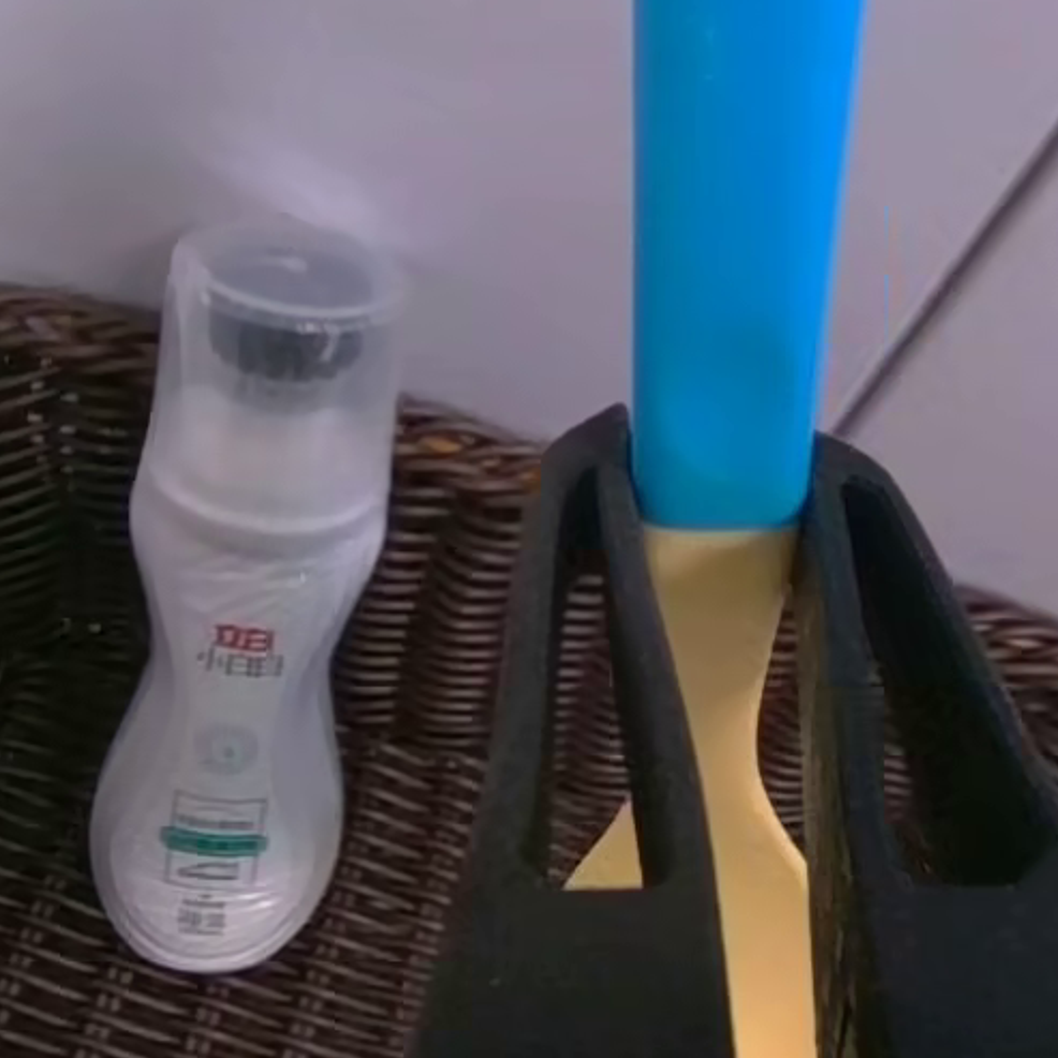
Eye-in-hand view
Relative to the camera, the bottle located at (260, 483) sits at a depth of 23 centimetres.
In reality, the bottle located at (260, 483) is 4 centimetres wide.
